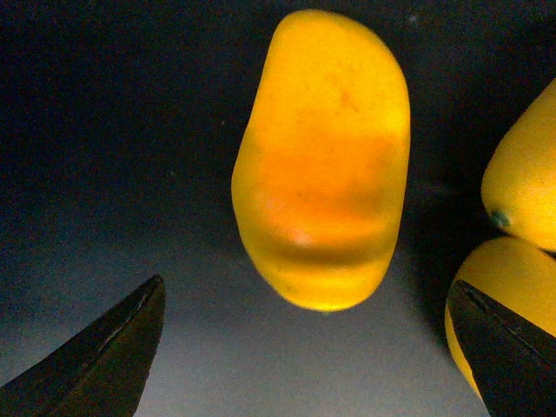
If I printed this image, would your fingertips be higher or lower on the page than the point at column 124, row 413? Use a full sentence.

In the image, the fingertips appear higher than the point at column 124, row 413.

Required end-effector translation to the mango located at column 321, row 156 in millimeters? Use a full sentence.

The move that takes the tool tip to the mango located at column 321, row 156, in its own frame, is 6 mm to the right, 30 mm up and 29 mm forward.

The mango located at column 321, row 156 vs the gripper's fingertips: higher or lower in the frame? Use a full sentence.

The mango located at column 321, row 156 is higher in the frame.

